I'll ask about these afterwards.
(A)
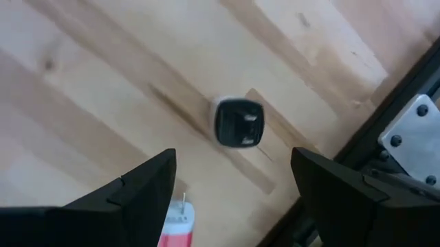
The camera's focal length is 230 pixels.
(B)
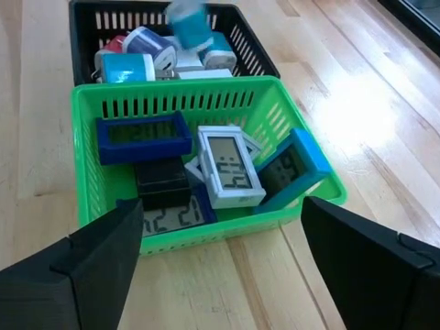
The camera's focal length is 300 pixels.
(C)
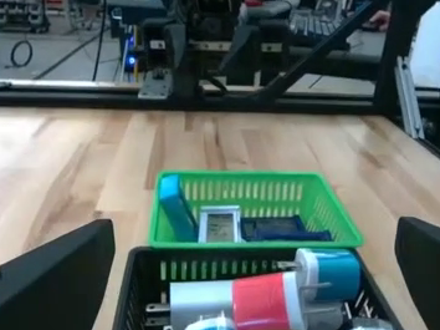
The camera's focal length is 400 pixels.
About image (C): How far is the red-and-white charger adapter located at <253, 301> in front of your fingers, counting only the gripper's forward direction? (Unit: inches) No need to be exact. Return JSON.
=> {"answer_in": 3}
